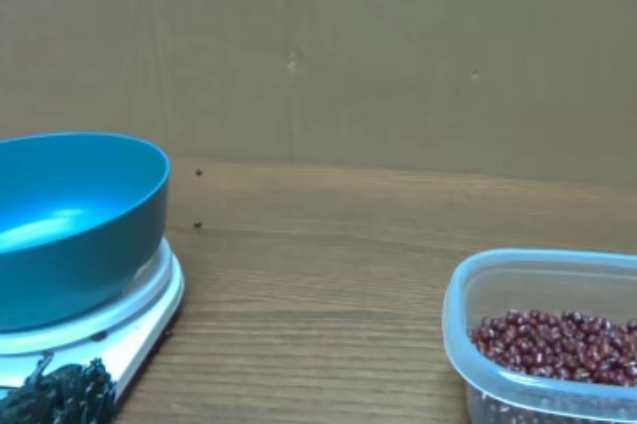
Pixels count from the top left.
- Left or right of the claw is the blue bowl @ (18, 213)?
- Left, no doubt.
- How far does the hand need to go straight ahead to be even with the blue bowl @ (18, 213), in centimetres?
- The blue bowl @ (18, 213) is 28.7 cm ahead.
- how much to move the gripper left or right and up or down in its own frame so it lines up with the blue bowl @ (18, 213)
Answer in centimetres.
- Shift 27.1 cm to the left and 11.4 cm down.
